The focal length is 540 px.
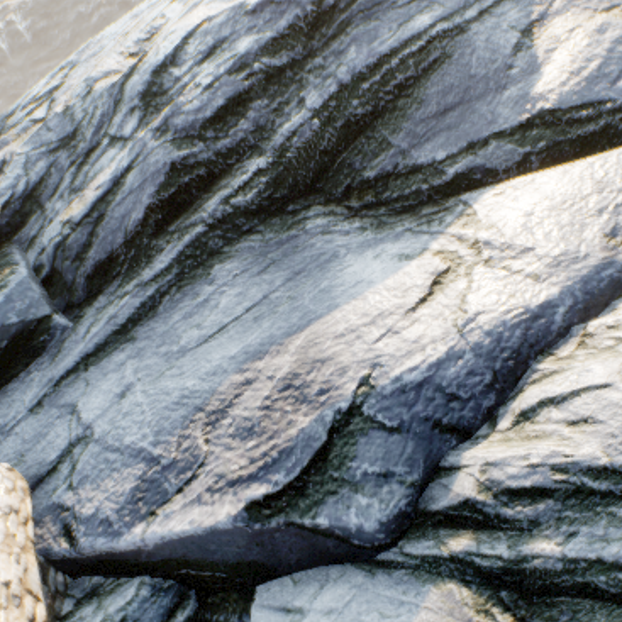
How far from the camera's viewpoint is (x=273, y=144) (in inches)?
374

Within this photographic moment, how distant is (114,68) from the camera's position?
501 inches

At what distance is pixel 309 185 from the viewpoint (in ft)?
31.7

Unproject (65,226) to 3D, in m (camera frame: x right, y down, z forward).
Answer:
(-4.32, -1.40, 10.20)

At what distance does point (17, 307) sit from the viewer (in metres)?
9.23

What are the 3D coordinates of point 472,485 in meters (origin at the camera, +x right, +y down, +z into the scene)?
(1.47, 1.60, 4.68)

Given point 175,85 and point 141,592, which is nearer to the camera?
point 141,592

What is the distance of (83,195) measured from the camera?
402 inches

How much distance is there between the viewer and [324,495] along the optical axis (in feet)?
17.0

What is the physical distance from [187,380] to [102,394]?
1.60 meters

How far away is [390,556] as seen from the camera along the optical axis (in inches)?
197

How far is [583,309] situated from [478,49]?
5914 millimetres

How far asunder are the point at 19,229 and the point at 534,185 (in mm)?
9878

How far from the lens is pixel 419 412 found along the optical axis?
551 centimetres

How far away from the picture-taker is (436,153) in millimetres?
8836

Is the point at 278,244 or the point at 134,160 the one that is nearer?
the point at 278,244

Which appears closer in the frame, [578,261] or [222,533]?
[222,533]

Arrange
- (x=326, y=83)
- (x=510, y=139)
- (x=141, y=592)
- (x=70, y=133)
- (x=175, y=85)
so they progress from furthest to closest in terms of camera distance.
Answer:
(x=70, y=133) > (x=175, y=85) > (x=326, y=83) > (x=510, y=139) > (x=141, y=592)

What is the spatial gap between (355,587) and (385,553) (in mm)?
456

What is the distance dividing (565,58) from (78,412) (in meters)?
9.08

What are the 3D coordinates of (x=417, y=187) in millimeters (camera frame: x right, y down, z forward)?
(1693, -1855, 8822)

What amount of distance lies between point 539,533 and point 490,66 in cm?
789

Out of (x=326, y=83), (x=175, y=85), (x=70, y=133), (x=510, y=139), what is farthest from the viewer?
(x=70, y=133)
